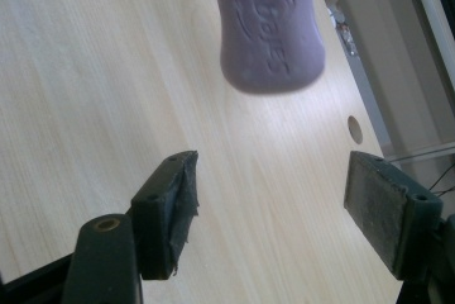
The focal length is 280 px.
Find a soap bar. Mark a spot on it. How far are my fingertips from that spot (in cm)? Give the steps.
Where the fingertips would meet: at (267, 167), depth ≈ 11.2 cm
Soap bar: at (271, 47), depth ≈ 12.2 cm
Forward = object depth - fingertip depth = 12.2 - 11.2 = 1.0 cm
Right of the fingertips ≈ 0.2 cm
Down from the fingertips ≈ -5.3 cm
Straight-line distance = √(forward² + right² + down²) = √(1.0² + 0.2² + (-5.3)²) = 5.4 cm
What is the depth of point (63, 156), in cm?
15.5
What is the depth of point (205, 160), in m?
0.225
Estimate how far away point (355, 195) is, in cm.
9.9
